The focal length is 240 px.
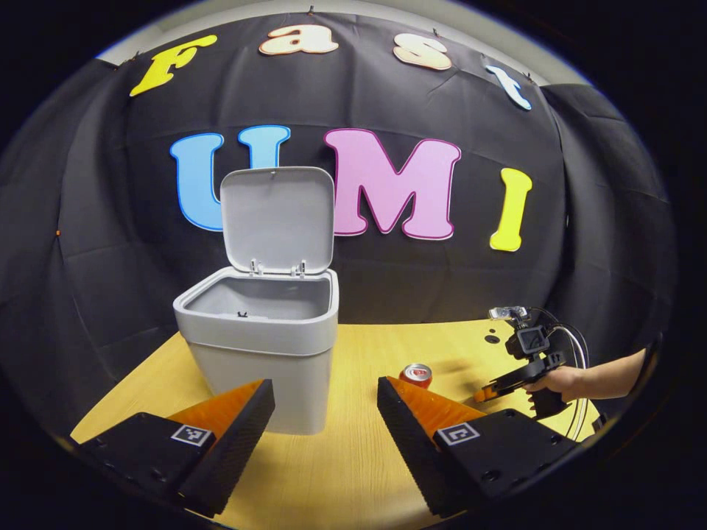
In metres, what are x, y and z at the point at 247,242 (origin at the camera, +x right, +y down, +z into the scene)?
(-0.185, -0.046, 0.380)

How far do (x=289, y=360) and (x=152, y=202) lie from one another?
2.075 feet

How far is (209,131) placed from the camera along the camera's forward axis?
16.60 inches

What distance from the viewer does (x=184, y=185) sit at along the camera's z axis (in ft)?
1.522

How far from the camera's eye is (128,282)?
0.521m

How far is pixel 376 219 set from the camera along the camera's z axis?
1.919ft

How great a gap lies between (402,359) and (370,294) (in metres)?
0.237

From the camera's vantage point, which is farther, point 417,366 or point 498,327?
point 498,327

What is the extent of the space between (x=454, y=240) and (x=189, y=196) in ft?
2.433

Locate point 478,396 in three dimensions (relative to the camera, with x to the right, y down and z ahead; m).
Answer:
(0.262, 0.292, 0.355)

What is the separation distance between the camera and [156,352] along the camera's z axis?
44.3 centimetres

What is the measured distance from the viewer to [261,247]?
387 mm

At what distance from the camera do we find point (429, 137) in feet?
1.667

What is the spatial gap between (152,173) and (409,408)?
0.767m

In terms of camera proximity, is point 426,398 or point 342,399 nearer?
point 426,398

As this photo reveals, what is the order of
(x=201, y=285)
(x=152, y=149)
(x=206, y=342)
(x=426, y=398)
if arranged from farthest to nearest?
(x=152, y=149)
(x=201, y=285)
(x=206, y=342)
(x=426, y=398)

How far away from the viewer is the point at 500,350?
0.604 metres
